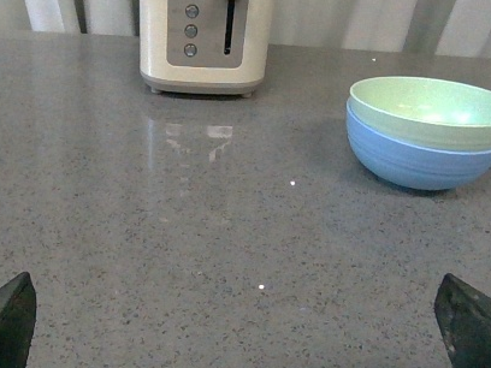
From the fingertips, the nearer of the green bowl at (404, 104) and the blue bowl at (409, 165) is the blue bowl.
